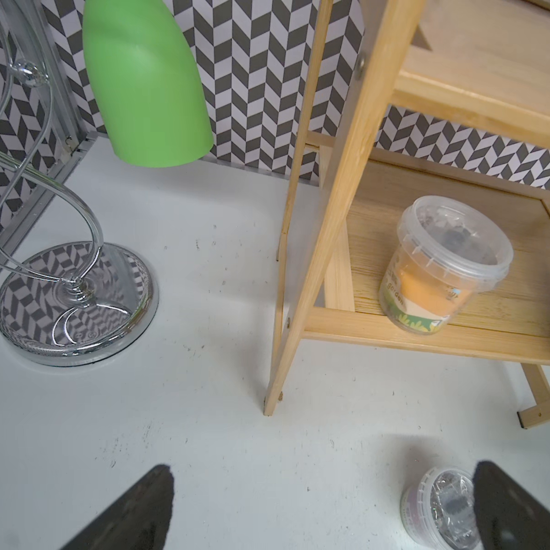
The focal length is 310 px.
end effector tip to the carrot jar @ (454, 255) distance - 5.0 inches
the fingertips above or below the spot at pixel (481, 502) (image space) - above
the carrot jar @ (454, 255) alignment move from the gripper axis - right 3.1 inches; up 1.2 inches
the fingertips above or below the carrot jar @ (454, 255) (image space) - below
